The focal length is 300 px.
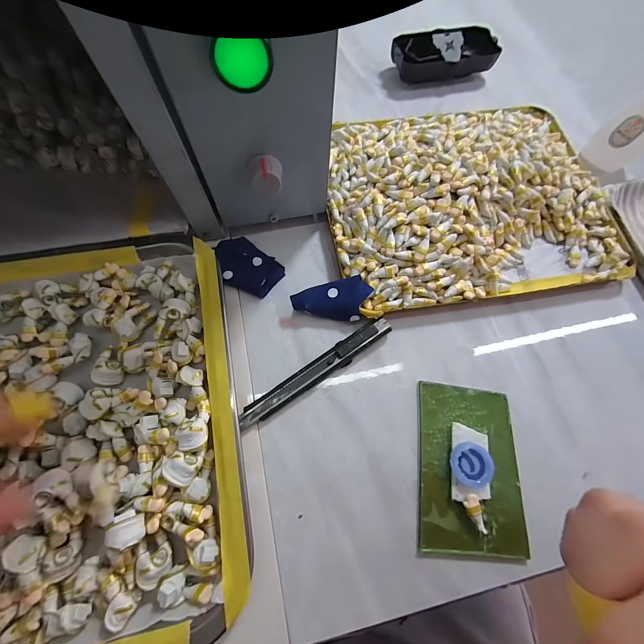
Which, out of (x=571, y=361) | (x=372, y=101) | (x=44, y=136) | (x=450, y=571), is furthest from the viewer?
(x=372, y=101)

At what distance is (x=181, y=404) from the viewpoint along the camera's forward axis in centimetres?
20.6

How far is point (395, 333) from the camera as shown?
0.240m

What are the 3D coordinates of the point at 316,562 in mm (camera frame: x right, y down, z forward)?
(-3, 150, 188)

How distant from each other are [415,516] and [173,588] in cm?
14.8

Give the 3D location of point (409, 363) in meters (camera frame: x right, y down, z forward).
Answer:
(0.068, 0.032, 0.233)

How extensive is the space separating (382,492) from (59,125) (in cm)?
39.3

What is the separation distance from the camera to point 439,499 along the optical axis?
0.198 meters

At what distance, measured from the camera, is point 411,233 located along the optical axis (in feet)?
0.787

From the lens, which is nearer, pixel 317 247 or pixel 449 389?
pixel 449 389

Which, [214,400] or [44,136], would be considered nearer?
[214,400]

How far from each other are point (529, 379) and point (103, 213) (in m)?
0.360

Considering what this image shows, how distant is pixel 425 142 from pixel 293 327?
205mm

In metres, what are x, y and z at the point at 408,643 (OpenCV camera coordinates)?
(0.083, 0.308, 0.290)

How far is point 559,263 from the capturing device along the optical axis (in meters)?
0.262

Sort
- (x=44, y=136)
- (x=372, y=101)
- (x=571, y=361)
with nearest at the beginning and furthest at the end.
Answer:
(x=571, y=361) < (x=44, y=136) < (x=372, y=101)

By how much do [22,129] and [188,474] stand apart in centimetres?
31.8

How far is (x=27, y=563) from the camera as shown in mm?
158

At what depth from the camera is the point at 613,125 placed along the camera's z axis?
0.278m

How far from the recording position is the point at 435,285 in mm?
233

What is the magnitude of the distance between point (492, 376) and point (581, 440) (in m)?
0.071

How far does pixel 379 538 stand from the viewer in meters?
0.194
